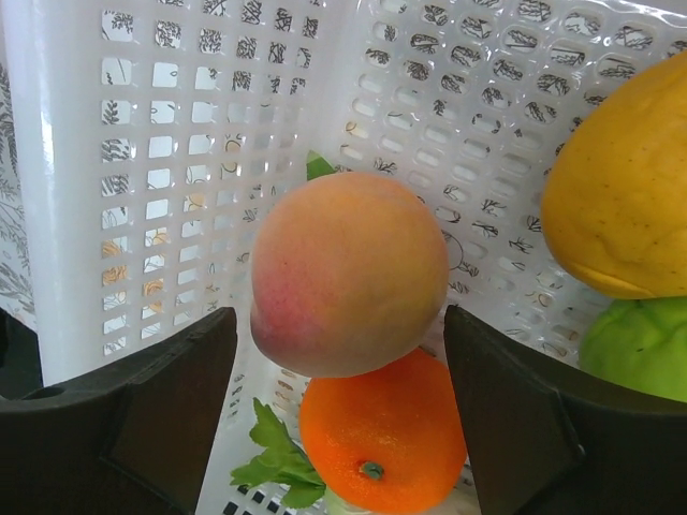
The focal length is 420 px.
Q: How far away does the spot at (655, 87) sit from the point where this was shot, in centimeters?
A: 10.0 centimeters
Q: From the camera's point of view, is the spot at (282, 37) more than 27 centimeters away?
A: no
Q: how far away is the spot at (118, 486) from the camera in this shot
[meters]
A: 0.074 meters
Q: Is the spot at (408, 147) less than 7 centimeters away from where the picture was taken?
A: no
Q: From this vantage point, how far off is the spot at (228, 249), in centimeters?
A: 17.3 centimeters
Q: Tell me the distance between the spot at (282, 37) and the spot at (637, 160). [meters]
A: 0.113 meters
